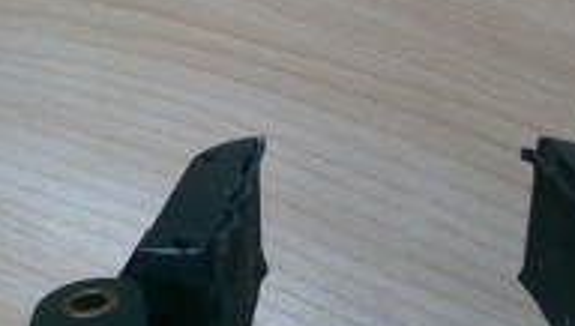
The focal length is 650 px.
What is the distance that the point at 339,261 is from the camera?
0.158 meters

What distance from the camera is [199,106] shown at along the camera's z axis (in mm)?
186

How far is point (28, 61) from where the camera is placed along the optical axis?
0.201m

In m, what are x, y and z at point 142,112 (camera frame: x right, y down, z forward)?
(-0.040, -0.014, 0.187)

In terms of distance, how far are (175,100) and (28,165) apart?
0.140 ft

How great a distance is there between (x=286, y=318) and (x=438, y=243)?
0.134ft

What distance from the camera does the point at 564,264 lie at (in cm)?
8.8

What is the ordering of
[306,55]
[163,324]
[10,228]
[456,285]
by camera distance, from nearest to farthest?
[163,324]
[456,285]
[10,228]
[306,55]

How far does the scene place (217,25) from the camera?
201 mm

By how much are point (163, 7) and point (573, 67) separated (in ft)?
0.412

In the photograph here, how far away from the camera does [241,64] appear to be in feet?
0.630

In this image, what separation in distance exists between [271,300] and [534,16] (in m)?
0.116

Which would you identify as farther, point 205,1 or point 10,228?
point 205,1

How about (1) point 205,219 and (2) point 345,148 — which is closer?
(1) point 205,219

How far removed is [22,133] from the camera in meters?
0.187

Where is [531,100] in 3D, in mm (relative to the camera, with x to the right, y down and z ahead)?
(68, -18, 176)

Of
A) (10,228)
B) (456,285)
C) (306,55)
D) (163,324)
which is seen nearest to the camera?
(163,324)

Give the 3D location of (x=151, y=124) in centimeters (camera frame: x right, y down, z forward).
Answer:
(-3.7, -1.1, 18.4)

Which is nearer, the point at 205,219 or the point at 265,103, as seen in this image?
the point at 205,219

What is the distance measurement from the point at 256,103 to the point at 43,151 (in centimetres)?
5.9

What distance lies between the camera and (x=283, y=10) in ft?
0.662

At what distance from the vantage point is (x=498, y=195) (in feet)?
0.531

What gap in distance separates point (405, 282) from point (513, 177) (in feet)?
0.133
